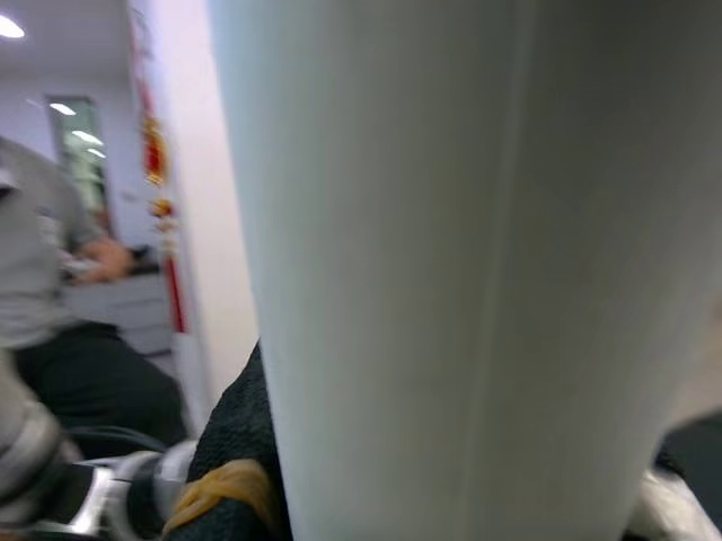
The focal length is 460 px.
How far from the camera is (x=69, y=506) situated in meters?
0.290

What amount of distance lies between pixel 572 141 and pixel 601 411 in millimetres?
33

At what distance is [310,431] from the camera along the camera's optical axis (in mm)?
62

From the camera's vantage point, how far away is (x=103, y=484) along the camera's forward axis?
0.967ft

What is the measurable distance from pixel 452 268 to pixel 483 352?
0.039ft

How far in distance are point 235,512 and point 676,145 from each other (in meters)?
0.069

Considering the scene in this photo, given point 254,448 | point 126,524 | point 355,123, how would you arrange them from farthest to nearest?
point 126,524 → point 254,448 → point 355,123

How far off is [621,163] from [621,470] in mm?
45

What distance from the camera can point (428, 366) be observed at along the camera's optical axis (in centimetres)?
5.2

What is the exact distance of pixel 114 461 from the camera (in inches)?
12.34

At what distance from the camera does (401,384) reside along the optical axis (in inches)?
2.09

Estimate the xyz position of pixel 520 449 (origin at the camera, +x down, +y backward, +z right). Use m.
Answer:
(0.023, -0.056, 0.019)

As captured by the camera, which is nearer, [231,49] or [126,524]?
[231,49]

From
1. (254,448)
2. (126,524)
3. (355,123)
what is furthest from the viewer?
(126,524)

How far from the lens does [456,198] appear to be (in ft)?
0.136

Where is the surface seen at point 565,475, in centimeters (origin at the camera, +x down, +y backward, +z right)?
(2.8, -6.0, 2.7)

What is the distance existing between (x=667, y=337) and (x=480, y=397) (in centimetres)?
2.0

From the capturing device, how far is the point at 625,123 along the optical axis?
0.143 ft

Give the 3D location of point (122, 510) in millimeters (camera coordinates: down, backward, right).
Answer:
(154, -287, -151)

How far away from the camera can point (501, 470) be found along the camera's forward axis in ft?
0.187
